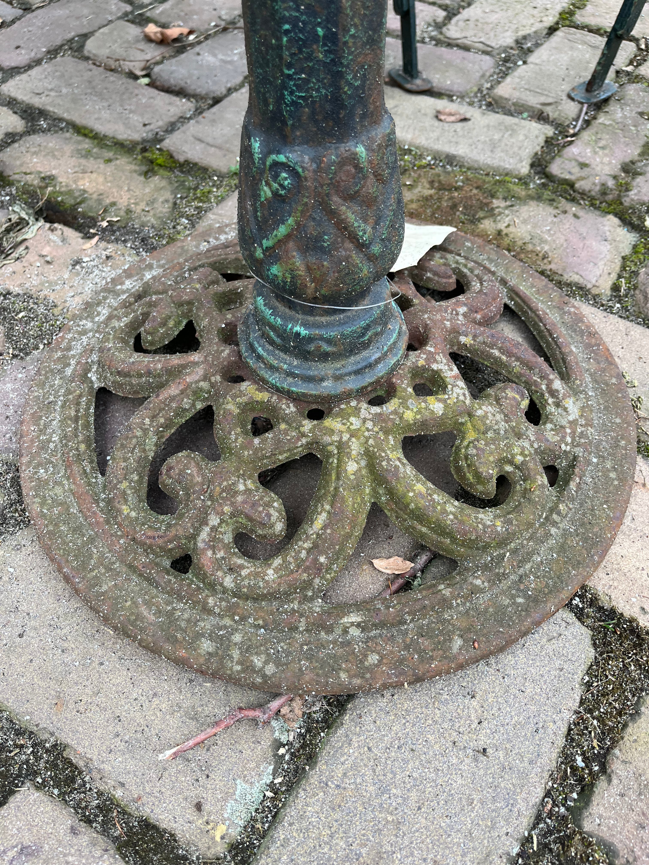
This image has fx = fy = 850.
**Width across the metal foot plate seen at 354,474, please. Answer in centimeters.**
40.7 cm

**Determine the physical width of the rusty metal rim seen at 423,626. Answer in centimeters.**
36.3 cm

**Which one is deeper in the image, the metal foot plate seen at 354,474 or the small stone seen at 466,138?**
the small stone

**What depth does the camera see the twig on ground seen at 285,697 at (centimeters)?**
53.7 cm

